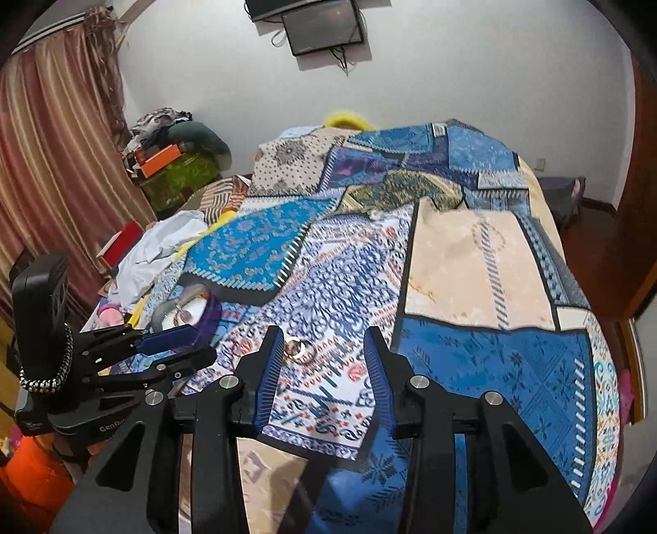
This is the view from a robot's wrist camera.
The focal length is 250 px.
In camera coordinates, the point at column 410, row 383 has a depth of 8 cm.
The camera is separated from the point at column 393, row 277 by 25 cm.
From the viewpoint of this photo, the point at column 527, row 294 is 20 cm away.
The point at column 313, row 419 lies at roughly 16 cm from the camera.
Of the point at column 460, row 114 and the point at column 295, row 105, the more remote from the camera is the point at column 295, row 105.
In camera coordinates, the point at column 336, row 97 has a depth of 121 cm.
